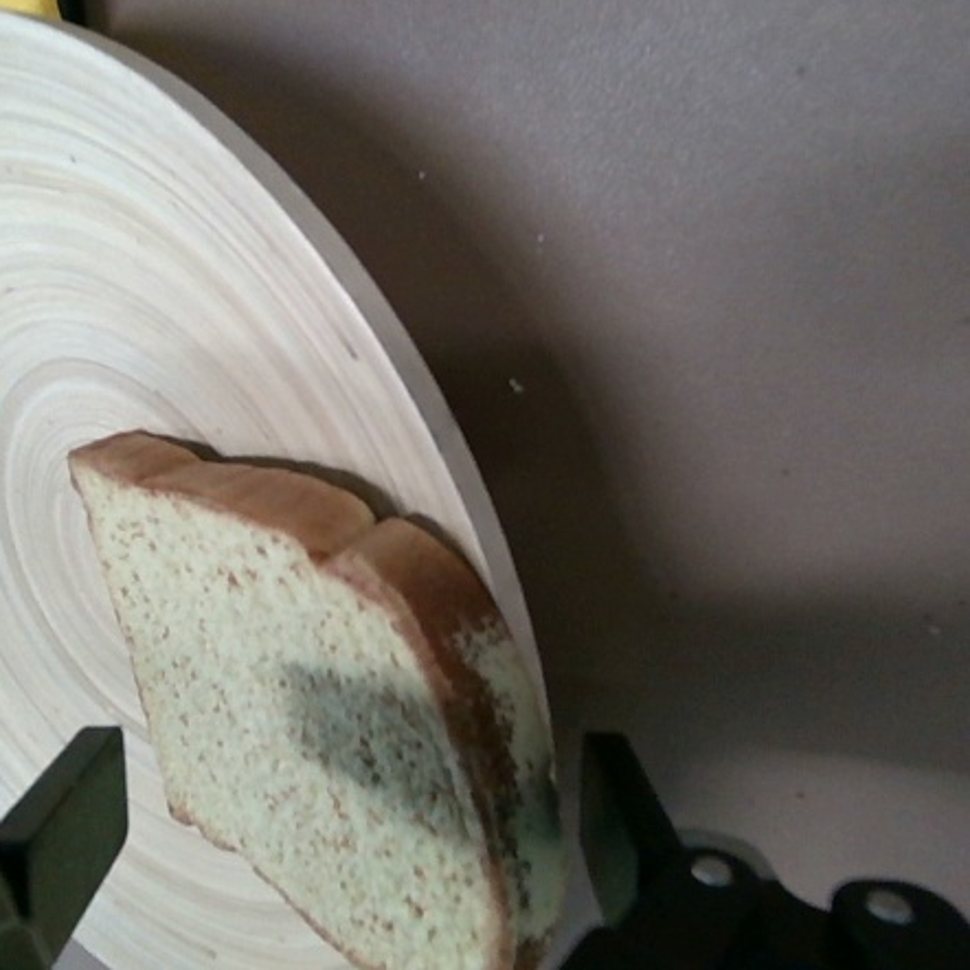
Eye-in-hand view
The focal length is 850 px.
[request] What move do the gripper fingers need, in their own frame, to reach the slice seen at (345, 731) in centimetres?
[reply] 0.3 centimeters to the left; 0.6 centimeters up; 0.1 centimeters back
